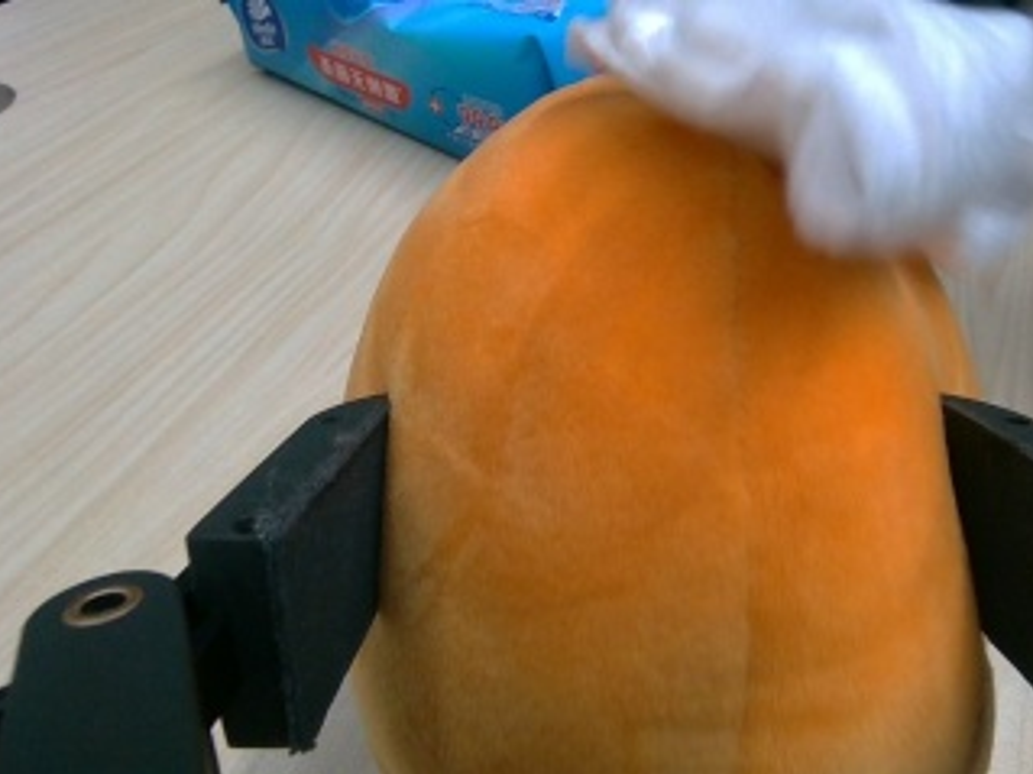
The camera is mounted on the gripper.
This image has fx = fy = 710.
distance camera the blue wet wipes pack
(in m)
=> 0.264
